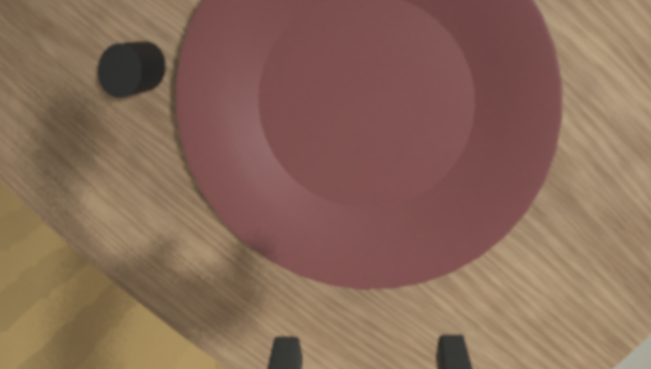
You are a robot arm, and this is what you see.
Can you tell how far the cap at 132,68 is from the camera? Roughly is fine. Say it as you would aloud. Twenty-eight centimetres.
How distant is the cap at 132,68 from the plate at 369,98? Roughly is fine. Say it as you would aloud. Fourteen centimetres.
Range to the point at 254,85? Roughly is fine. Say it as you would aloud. Thirty centimetres.
